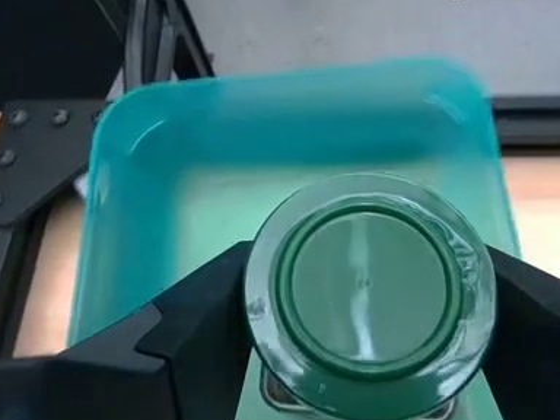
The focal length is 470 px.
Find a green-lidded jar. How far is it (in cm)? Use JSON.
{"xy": [369, 274], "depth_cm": 7.9}
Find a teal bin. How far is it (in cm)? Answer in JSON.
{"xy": [210, 145], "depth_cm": 18.6}
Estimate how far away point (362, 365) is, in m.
0.07
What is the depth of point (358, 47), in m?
1.28
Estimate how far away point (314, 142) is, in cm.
17.8
